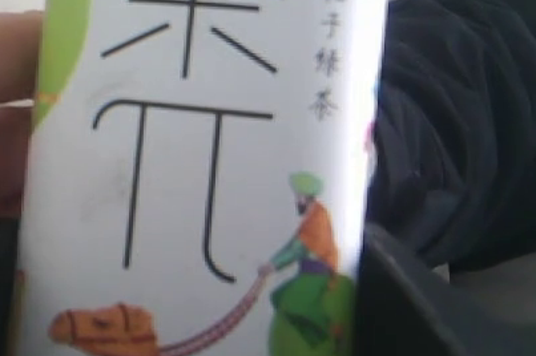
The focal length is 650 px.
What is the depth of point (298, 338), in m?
0.10
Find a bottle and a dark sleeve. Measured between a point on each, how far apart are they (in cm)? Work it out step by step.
Bottle: pixel (202, 156), depth ≈ 9.5 cm
Dark sleeve: pixel (492, 126), depth ≈ 33.6 cm
Offset across the image ≈ 15.6 cm
Depth offset = 33.6 - 9.5 = 24.1 cm
Distance = √(offset across the image² + depth offset²) = √(15.6² + 24.1²) = 28.7 cm
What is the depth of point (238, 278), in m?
0.09
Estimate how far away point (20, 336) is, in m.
0.10
